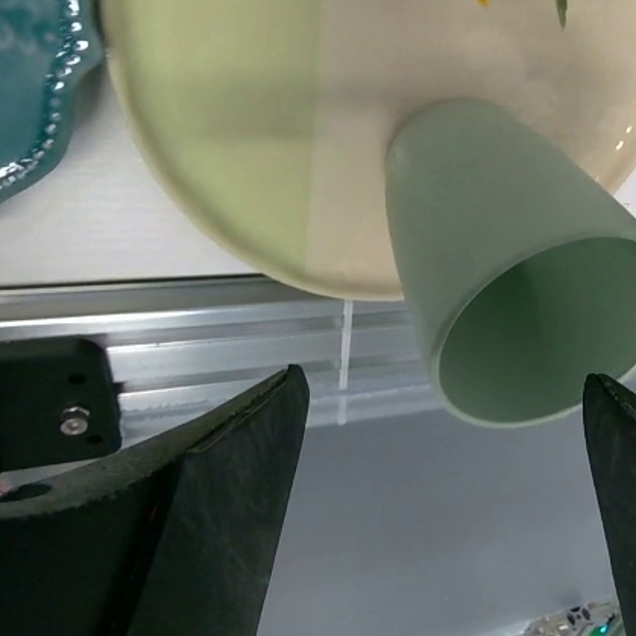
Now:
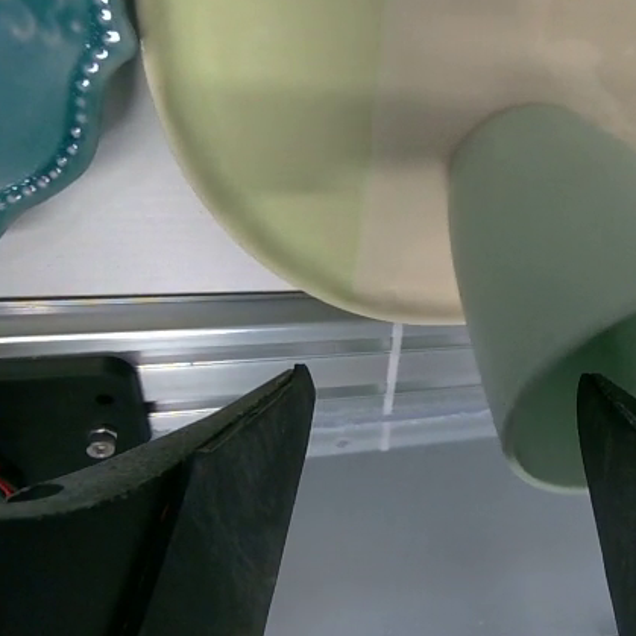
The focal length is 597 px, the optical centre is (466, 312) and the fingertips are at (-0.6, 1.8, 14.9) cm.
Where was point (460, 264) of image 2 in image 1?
[395, 237]
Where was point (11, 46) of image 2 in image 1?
out of view
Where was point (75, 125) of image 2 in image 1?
[49, 122]
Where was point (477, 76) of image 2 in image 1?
[406, 74]
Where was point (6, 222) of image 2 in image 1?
out of view
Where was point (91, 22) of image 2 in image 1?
[63, 33]
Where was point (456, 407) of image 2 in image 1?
[407, 380]
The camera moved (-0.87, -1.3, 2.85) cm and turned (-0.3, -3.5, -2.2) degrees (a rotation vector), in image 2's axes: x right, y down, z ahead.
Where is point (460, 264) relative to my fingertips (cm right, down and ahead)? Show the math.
Same point in image 1: (395, 237)
Lens distortion: small
Corrected for the turn = (395, 237) rotated by (0.3, 3.5, 2.2) degrees = (435, 232)
Shift in y = 232 − 264 = -32 px
Pixels from centre = 232 − 312 = -80 px
Depth = (focal length × move down − pixels from centre × move ahead) ÷ shift = (597 × (-1.3) − (-80) × 2.85) ÷ (-32) = (-776.1 − (-228)) ÷ (-32) = -548.1 ÷ (-32) = 17.1 cm
Right of the camera = (x − centre x) × depth ÷ focal length = (460 − 466) × 17.1 ÷ 597 = -0.2 cm
Down from the camera = (y − centre y) × depth ÷ focal length = (264 − 312) × 17.1 ÷ 597 = -1.4 cm
Offset = (right, down, depth) − fingertips = (-0.2, -1.4, 17.1) − (-0.6, 1.8, 14.9) = (0.4, -3.2, 2.2) cm
Is that point where the fingertips would close? no
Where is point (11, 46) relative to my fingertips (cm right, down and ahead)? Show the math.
Same point in image 1: out of view, so can't triangulate
Estimated depth ≈ 14.1 cm
Right of the camera ≈ -10.9 cm
Down from the camera ≈ -6.4 cm
Offset = (right, down, depth) − fingertips = (-10.9, -6.4, 14.1) − (-0.6, 1.8, 14.9) = (-10.3, -8.2, -0.8) cm
Is that point where the fingertips would close? no
